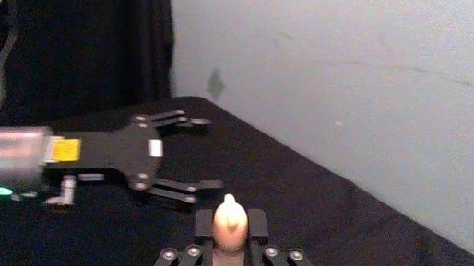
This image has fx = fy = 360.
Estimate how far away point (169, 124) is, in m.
0.35
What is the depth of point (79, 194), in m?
0.48
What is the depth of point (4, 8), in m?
0.23
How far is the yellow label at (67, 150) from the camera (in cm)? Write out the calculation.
Physical size ≈ 2.2 cm
Endpoints: (53, 150), (79, 150)
Apparent size = 79 - 53 = 26 px
Distance from the camera = focal length * physical size / apparent size = 360 * 2.2 / 26 = 30.5 cm
